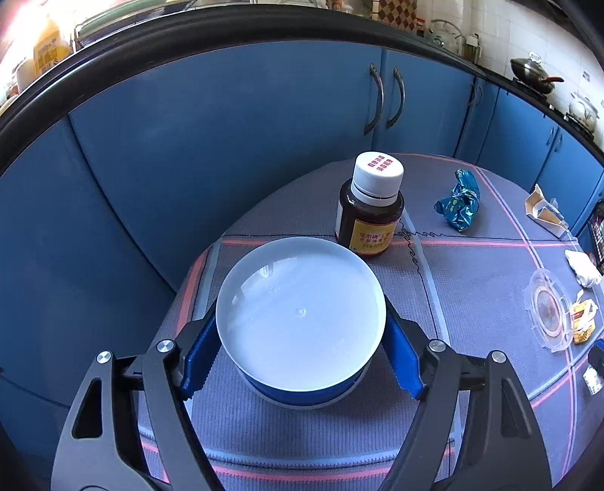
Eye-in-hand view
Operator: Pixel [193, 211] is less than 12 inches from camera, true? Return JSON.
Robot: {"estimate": true}
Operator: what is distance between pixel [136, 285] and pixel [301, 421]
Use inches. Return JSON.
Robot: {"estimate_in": 8.4}
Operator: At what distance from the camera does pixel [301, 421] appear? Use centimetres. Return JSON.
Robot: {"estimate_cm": 10.0}
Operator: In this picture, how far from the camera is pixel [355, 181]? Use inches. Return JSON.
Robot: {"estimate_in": 5.5}
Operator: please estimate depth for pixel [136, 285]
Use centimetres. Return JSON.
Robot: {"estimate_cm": 20.5}
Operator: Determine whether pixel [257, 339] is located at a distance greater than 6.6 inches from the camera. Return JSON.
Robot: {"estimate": false}
